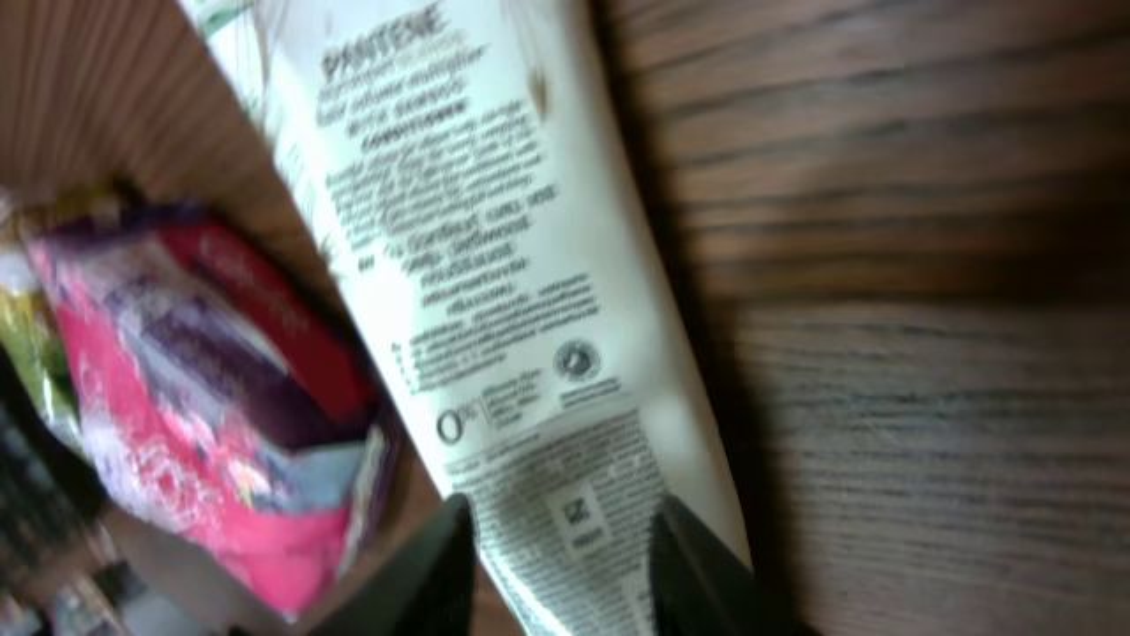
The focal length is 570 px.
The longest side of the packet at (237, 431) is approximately 15.6 cm.
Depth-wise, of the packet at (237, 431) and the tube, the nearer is the tube.
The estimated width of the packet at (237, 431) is 9.4 cm.
